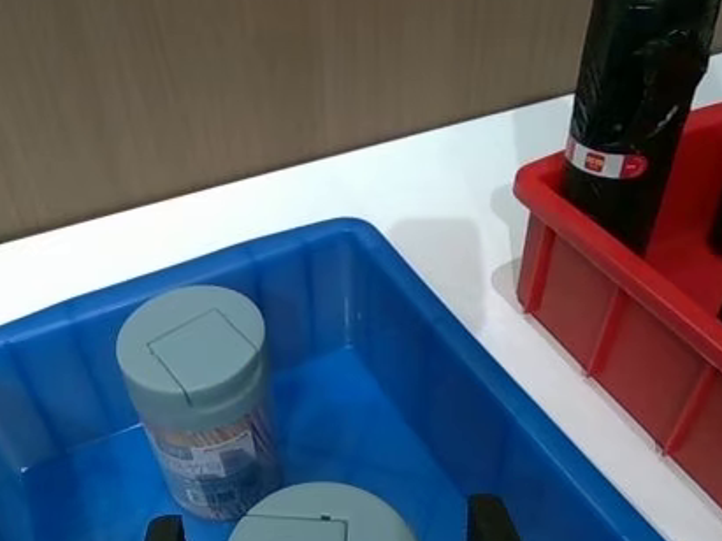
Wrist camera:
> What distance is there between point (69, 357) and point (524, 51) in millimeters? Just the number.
375
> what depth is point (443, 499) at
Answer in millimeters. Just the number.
271
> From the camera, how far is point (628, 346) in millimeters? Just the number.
294
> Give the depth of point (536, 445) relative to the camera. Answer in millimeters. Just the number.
210
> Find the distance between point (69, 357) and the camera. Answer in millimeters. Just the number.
255
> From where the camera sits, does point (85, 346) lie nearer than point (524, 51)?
yes
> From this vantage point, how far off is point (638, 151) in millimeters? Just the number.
276
